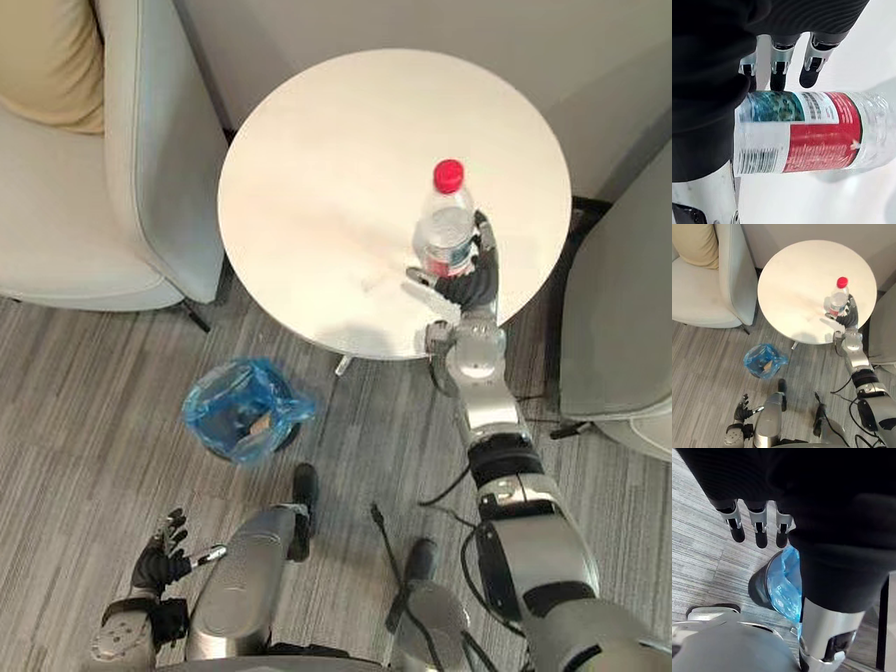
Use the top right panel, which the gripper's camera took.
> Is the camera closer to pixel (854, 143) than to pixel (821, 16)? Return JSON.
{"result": false}
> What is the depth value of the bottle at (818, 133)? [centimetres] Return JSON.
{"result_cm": 13.1}
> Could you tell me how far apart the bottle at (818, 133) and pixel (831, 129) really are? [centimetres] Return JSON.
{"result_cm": 1.0}
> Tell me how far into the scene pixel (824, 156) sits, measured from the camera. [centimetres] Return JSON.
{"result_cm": 14.0}
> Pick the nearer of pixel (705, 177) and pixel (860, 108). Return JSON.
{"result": "pixel (705, 177)"}
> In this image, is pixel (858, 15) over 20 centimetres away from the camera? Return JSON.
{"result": false}
